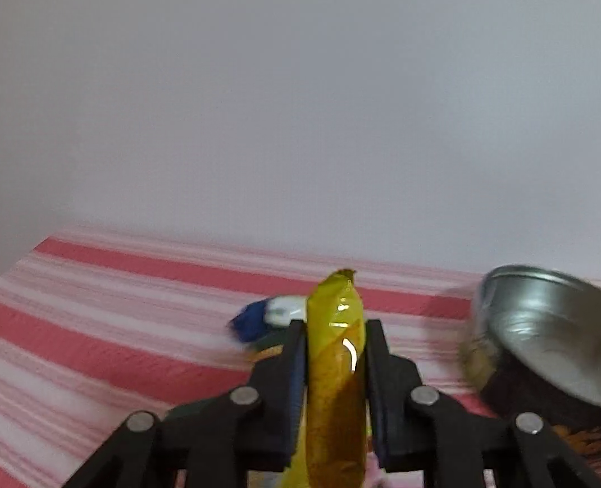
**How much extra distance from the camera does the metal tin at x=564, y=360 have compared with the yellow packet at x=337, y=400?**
About 222 mm

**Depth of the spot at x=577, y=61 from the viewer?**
About 321 mm

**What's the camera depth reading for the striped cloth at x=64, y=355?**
About 287 mm

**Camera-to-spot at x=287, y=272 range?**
About 476 mm

